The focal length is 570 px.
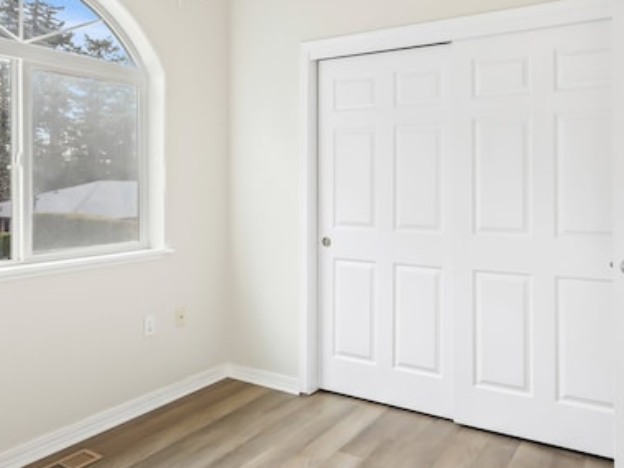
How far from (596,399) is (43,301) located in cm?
268

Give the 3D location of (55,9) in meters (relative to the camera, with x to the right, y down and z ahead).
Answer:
(-1.34, -1.17, 2.89)

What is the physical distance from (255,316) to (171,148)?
1.22m

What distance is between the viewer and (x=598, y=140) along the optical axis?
2649 millimetres

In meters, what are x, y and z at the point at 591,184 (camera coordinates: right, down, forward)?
(1.34, -0.24, 2.69)

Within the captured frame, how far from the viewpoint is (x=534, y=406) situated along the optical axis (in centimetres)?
293

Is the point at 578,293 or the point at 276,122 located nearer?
the point at 578,293

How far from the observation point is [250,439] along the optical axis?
3032 millimetres

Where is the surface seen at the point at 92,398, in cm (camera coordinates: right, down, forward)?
(-114, 84, 311)

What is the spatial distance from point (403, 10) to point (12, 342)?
2599 millimetres

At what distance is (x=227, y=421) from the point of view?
10.7ft

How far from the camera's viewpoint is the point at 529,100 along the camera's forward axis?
2.79 metres

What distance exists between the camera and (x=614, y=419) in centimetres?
255

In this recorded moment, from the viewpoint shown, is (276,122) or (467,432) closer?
(467,432)

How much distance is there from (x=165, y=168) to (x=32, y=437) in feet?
5.01

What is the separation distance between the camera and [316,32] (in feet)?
11.2

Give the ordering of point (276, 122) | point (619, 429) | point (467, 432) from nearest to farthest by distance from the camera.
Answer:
point (619, 429)
point (467, 432)
point (276, 122)

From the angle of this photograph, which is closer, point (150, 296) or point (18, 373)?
point (18, 373)

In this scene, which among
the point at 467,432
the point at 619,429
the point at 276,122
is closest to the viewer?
the point at 619,429

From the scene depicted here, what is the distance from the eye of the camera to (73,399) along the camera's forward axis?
9.87ft

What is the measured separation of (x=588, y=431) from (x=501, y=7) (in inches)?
83.2

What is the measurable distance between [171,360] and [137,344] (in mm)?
303

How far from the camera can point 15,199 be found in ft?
9.20
